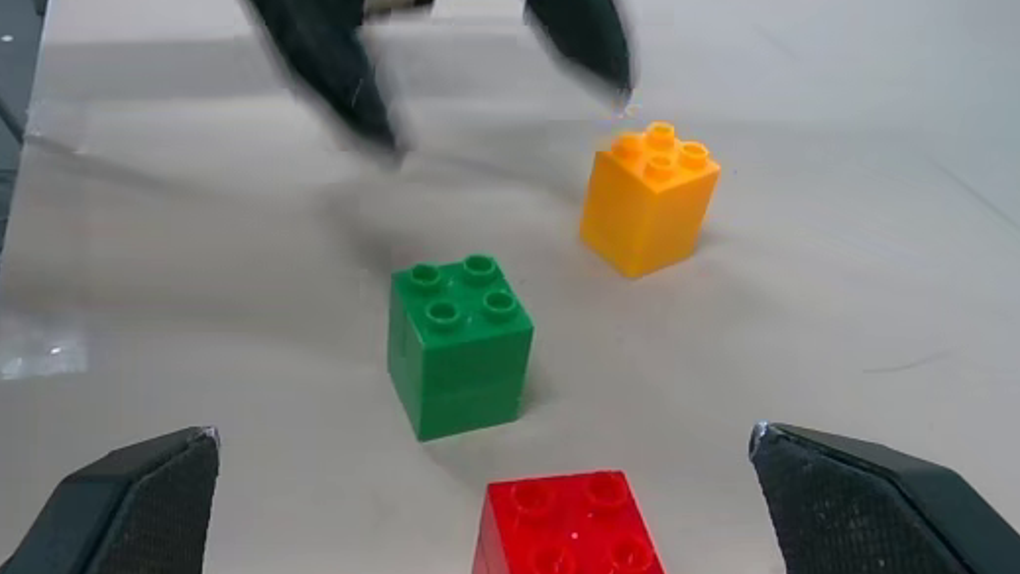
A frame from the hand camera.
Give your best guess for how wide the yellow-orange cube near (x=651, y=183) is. 4.0cm
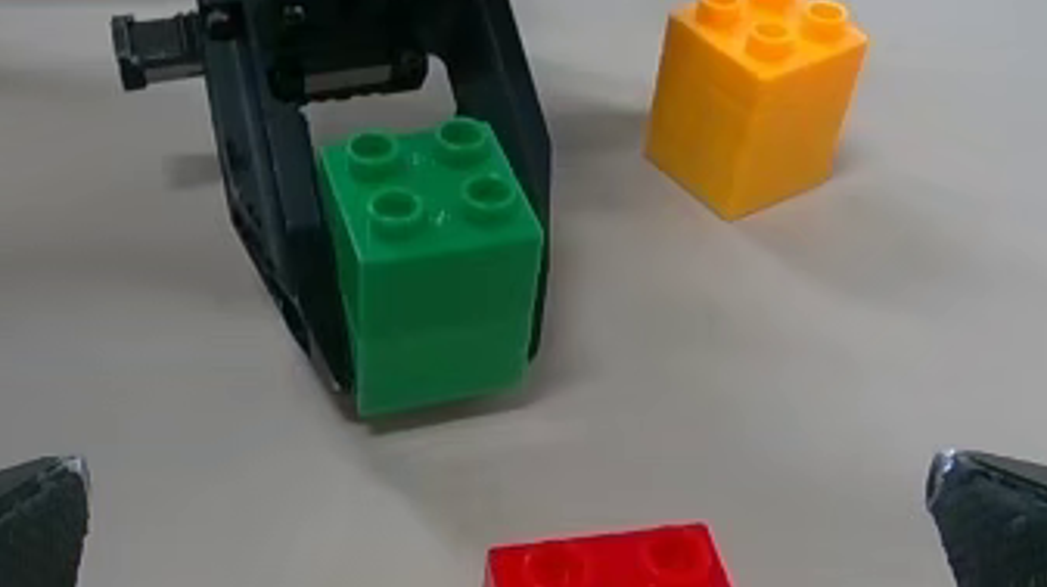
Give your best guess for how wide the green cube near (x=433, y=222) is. 3.2cm
